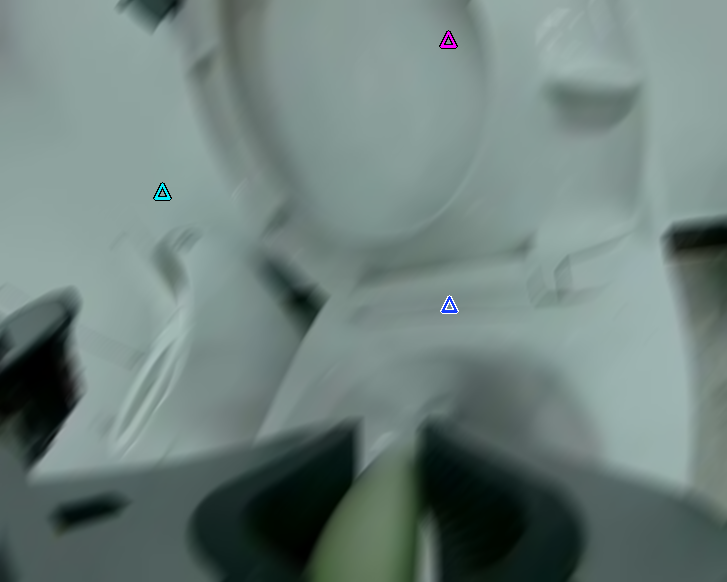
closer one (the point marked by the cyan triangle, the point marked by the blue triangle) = the point marked by the blue triangle
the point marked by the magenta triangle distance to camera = 148 millimeters
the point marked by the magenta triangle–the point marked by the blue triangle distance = 206 millimeters
